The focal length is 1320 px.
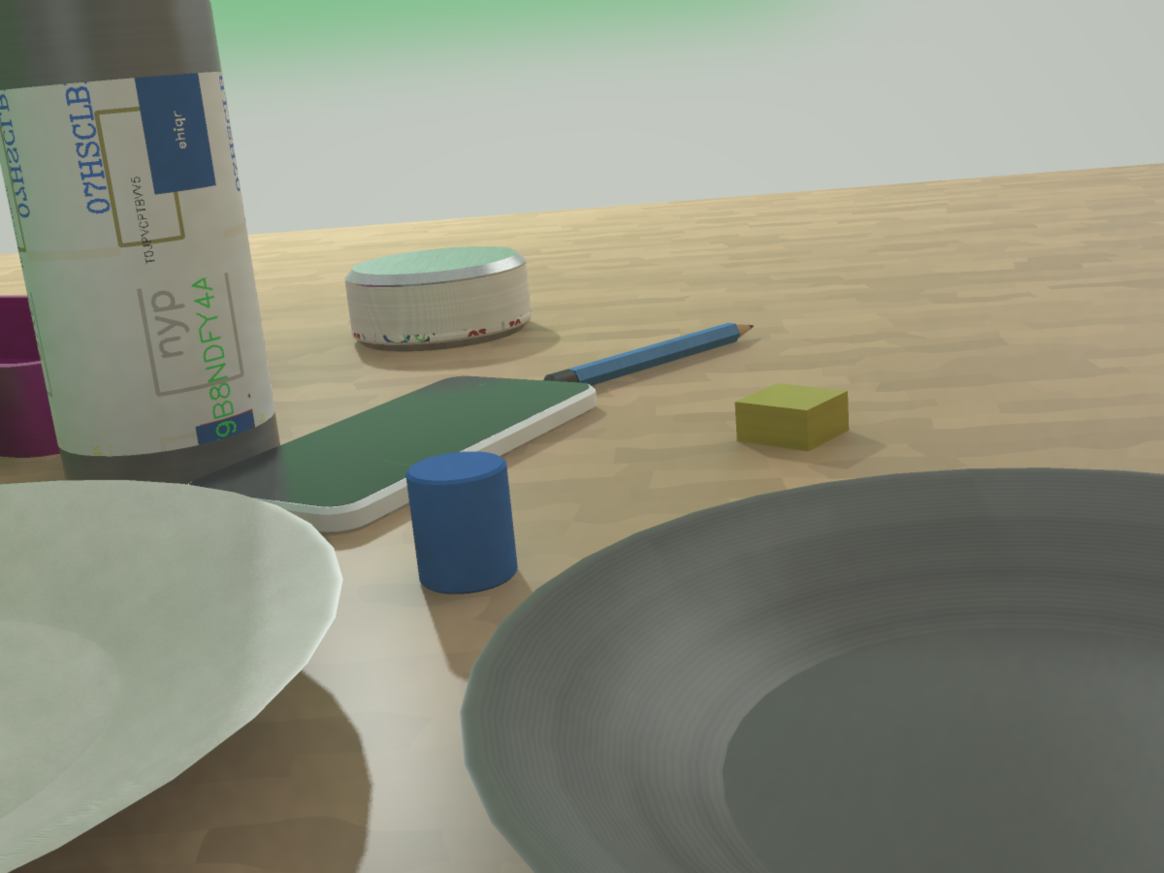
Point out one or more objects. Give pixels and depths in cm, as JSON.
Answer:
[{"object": "phone", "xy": [393, 436], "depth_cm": 42.4}, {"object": "pencil", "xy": [651, 355], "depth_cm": 51.5}]

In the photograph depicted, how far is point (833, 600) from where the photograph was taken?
0.882 ft

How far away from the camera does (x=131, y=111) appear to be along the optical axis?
14.94 inches

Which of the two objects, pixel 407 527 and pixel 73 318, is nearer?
pixel 407 527

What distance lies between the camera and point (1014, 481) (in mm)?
288

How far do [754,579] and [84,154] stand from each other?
0.24 meters

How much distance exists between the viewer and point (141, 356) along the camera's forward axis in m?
0.40

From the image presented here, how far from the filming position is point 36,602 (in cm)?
31.5

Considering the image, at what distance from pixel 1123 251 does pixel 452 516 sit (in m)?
0.49

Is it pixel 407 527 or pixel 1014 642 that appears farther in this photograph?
pixel 407 527

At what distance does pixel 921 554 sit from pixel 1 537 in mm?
229

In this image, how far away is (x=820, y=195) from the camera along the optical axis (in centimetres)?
103.1

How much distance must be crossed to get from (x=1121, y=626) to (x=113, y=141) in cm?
29.6

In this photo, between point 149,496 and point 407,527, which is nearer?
point 149,496

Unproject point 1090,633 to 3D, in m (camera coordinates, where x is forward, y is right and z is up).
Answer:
(0.256, 0.099, -0.038)

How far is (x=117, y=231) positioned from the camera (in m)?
0.39

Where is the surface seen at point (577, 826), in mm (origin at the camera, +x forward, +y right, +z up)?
(181, -1, -54)

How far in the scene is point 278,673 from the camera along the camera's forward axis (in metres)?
0.23
